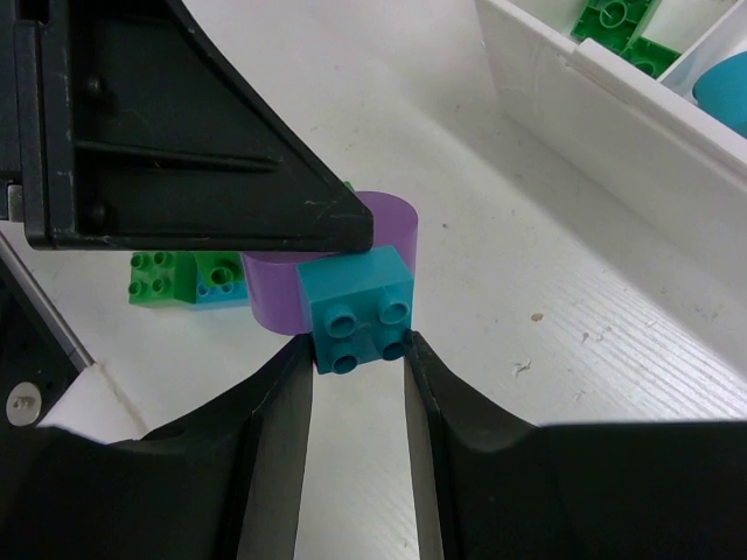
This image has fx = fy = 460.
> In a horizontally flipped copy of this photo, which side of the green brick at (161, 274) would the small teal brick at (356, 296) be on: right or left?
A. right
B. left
B.
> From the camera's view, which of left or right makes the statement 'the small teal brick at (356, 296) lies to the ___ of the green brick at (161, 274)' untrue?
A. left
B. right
A.
